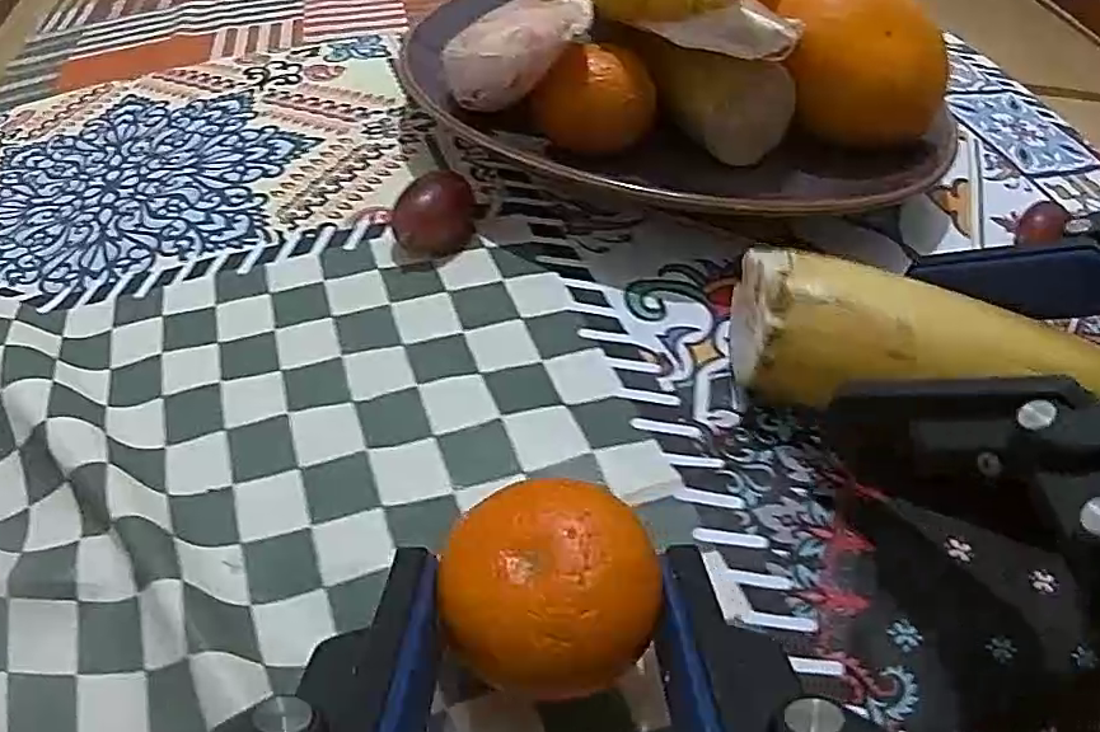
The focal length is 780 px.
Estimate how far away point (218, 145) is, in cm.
24.9
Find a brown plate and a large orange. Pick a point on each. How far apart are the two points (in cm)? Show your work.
Brown plate: at (674, 158), depth ≈ 22.8 cm
Large orange: at (547, 576), depth ≈ 10.4 cm
Offset in the image plane ≈ 9.9 cm
Depth offset = 22.8 - 10.4 = 12.4 cm
Distance = √(offset in the image plane² + depth offset²) = √(9.9² + 12.4²) = 15.9 cm
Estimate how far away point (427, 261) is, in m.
0.206
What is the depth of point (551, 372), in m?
0.179
